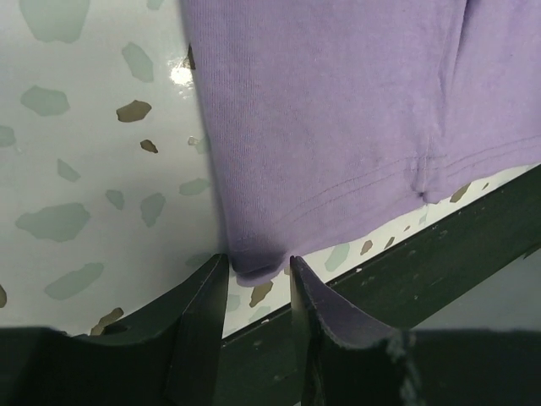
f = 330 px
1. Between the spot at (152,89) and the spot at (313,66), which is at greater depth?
the spot at (313,66)
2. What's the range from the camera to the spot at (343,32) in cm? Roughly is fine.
around 12cm
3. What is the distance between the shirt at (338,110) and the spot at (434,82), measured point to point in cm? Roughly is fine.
around 5cm
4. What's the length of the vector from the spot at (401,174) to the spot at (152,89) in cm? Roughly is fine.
around 13cm
